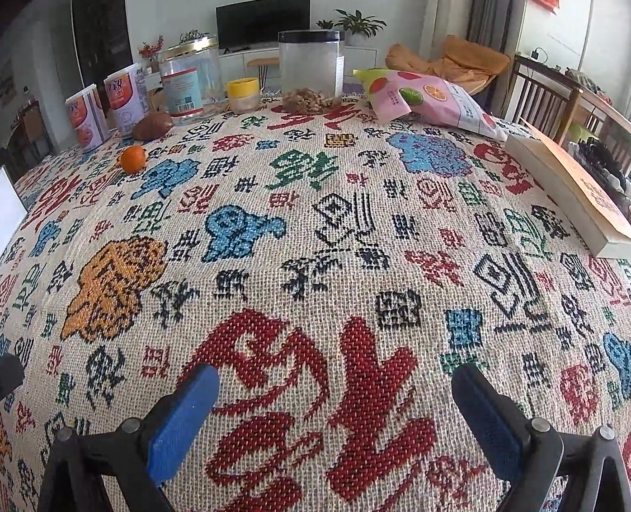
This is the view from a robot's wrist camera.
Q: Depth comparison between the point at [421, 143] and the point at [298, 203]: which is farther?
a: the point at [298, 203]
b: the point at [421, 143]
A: b
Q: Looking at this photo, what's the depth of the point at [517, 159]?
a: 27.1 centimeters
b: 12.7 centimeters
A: a
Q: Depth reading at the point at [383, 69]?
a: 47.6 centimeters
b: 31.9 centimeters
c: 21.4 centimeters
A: b
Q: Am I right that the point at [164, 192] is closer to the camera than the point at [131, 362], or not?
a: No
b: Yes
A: a
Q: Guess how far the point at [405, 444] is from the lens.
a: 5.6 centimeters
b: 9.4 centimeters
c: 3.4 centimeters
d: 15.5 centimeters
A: b
